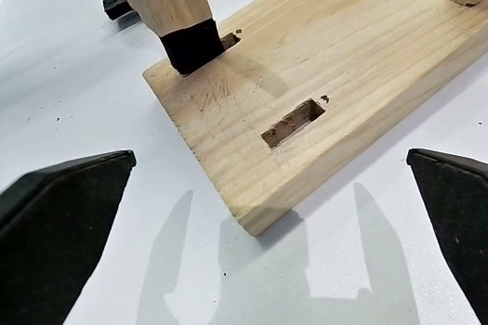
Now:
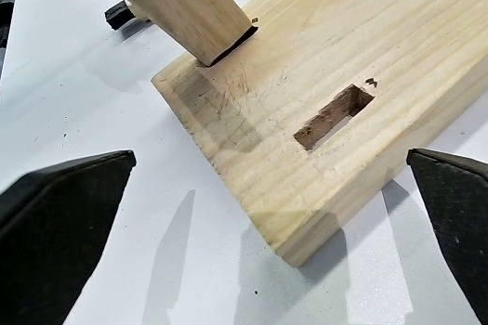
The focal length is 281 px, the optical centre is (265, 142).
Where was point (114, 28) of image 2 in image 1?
[111, 18]
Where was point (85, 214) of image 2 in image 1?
on the gripper
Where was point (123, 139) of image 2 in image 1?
[115, 128]
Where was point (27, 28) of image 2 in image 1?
[18, 0]
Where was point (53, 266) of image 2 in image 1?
on the gripper
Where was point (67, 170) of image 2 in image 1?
on the gripper
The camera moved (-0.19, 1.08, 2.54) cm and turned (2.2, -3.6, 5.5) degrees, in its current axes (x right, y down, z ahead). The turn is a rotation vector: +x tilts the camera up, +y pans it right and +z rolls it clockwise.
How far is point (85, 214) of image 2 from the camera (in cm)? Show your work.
Match in image 1: it moves with the camera, so can't triangulate
Depth by eye ≈ 7.3 cm
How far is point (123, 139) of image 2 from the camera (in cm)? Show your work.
Match in image 1: (115, 128)
Lens distortion: small
With the camera's turn undone = (115, 128) rotated by (-2.2, 3.6, -5.5) degrees = (137, 152)
Parallax in x = 137 - 123 = 14 px
Pixels from centre = 137 - 265 = -128 px
Depth = (focal length · move right - pixels from centre · move ahead) / parallax = (281 · (-0.19) - (-128) · 2.54) / 14 = (-53.39 - (-325.12)) / 14 = 271.73 / 14 = 19.4 cm
